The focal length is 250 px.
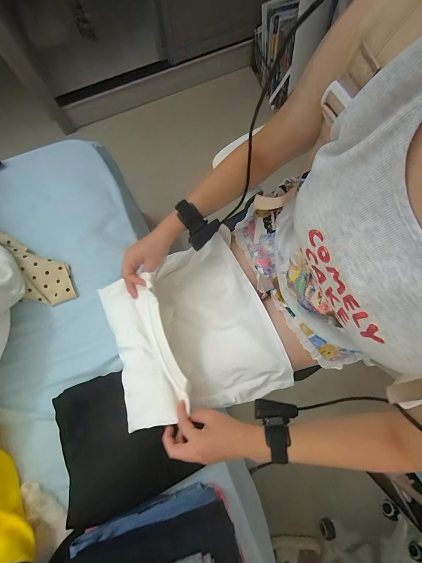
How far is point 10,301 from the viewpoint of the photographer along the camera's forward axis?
49.0 centimetres

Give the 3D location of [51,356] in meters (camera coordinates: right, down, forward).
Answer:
(-0.328, 0.154, 0.523)

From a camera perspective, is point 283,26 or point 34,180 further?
point 283,26

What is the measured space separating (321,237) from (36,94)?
1.710 m

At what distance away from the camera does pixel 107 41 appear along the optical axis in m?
1.183

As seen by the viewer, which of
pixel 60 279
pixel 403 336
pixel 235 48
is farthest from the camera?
pixel 235 48

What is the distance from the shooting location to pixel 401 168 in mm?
196

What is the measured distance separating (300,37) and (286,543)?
2.103 meters

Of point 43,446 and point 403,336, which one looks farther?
point 43,446

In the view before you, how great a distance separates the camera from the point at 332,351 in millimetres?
532

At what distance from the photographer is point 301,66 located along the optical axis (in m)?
1.074

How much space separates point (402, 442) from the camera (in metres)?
0.323

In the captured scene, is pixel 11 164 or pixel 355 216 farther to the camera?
pixel 11 164

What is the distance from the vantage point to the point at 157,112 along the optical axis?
125.4cm

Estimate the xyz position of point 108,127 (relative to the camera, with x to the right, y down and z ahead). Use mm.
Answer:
(-486, -727, 1202)

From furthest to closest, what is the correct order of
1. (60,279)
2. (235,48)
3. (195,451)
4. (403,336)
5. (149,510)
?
(235,48) → (60,279) → (149,510) → (195,451) → (403,336)

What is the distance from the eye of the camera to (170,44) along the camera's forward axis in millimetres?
1033

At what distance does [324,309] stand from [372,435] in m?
0.178

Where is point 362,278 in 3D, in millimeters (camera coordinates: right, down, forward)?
(144, -3, 240)

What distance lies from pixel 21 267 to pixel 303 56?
4.232 ft

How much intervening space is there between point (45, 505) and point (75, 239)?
0.511m

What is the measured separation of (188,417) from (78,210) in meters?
0.512

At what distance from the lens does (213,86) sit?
48.79 inches
